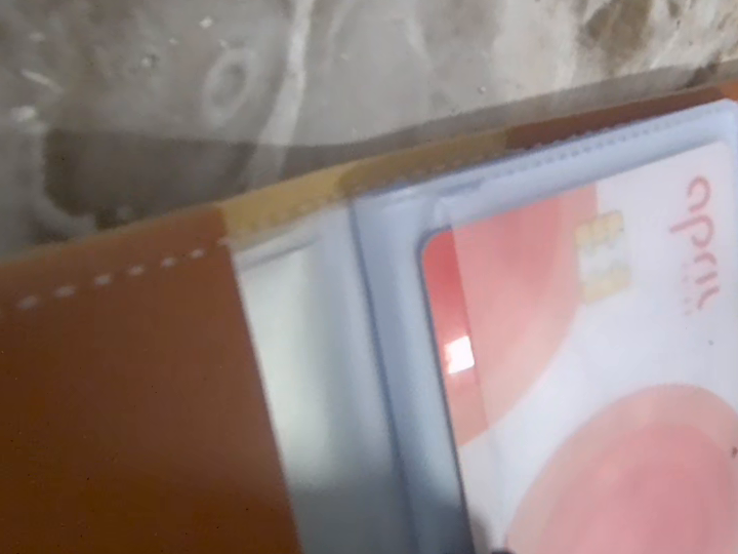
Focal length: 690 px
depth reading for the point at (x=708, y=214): 100 millimeters.
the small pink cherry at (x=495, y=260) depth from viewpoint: Small pink cherry not visible.
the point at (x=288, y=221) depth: 85 millimeters.
